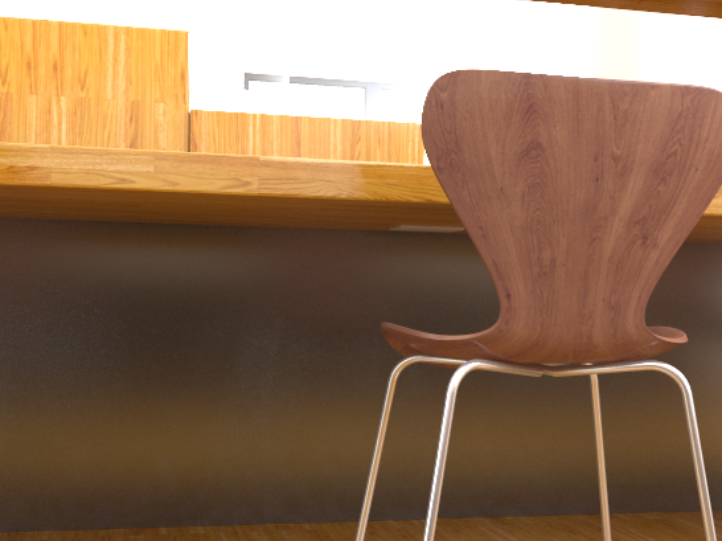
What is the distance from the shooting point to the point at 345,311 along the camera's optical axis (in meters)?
2.23

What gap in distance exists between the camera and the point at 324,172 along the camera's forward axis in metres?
1.49

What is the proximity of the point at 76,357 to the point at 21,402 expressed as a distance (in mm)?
122

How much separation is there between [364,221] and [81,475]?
0.70 m

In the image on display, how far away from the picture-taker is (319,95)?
23.1ft

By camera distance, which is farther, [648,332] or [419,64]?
[419,64]

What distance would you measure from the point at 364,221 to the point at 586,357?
64cm

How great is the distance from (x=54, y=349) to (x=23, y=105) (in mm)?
523

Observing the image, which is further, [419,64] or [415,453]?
[419,64]

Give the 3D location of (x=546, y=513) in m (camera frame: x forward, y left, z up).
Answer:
(2.30, -0.37, -0.49)

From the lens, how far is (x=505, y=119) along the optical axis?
4.34 feet

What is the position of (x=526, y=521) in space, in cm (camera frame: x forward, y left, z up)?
(224, -32, -49)

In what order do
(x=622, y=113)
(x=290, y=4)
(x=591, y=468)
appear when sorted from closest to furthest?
(x=622, y=113)
(x=591, y=468)
(x=290, y=4)

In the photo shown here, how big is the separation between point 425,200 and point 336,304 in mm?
740

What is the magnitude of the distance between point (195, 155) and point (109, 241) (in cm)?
74

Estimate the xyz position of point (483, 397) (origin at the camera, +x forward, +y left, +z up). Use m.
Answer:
(2.28, -0.24, -0.25)

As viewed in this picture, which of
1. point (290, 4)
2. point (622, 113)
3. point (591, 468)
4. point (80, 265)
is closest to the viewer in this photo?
point (622, 113)

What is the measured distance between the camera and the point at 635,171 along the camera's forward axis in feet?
4.45

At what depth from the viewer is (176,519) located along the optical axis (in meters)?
2.16

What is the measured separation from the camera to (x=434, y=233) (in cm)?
226

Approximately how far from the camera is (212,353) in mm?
2177

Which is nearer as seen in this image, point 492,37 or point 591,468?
point 591,468

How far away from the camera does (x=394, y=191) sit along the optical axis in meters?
1.51
